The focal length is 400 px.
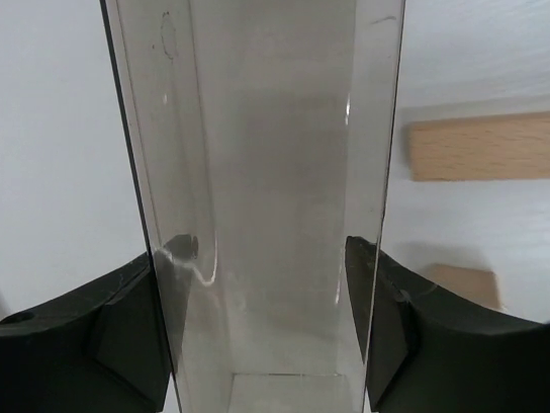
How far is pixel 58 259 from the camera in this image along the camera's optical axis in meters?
0.323

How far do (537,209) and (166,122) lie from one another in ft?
0.525

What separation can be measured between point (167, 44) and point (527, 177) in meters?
0.151

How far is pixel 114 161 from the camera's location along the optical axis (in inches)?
10.09

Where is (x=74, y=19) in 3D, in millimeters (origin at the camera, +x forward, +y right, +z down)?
(226, -116, -108)

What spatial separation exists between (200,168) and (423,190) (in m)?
0.103

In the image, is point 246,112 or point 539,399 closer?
point 539,399

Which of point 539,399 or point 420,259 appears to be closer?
point 539,399

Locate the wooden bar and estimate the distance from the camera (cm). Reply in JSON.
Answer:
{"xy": [507, 145], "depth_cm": 15.4}

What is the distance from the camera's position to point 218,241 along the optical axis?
0.183 m

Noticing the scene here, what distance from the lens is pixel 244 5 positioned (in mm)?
154

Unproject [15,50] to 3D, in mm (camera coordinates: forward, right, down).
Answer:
(254, -167, -101)

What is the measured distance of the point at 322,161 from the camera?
0.179m

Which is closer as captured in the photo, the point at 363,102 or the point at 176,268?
the point at 176,268

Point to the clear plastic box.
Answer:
(260, 154)

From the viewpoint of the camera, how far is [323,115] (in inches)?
6.81

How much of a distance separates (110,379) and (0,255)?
346 millimetres

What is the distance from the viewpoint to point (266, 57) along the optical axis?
0.533 ft

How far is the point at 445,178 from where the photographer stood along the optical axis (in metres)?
0.169
